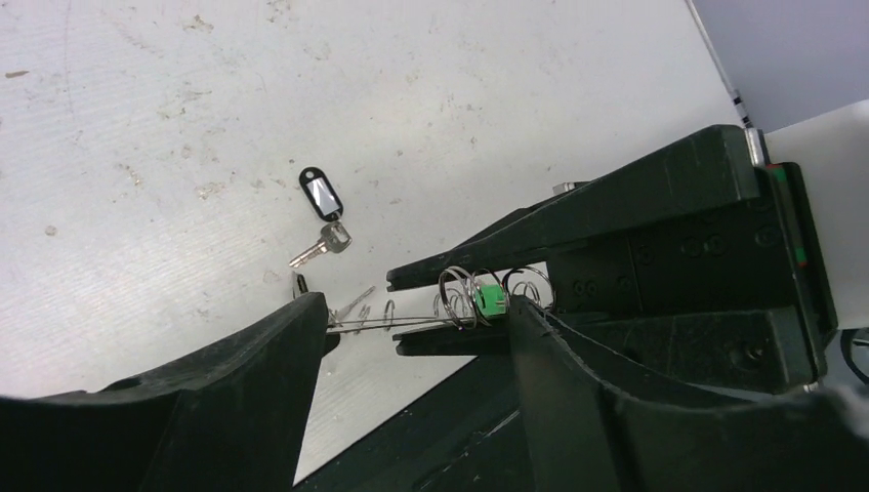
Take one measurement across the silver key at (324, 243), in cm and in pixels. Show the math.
Real size: about 5.3 cm
Endpoints: (290, 267), (345, 230)
Size in pixels = sqrt((345 - 290)^2 + (267 - 230)^2) = 66 px
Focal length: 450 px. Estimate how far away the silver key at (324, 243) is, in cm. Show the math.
Distance = focal length * real size / size in pixels = 450 * 5.3 / 66 = 36.1 cm
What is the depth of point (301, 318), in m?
0.122
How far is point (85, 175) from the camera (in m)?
0.304
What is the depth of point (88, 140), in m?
0.308
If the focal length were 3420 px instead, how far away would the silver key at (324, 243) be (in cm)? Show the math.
Distance = focal length * real size / size in pixels = 3420 * 5.3 / 66 = 274.6 cm
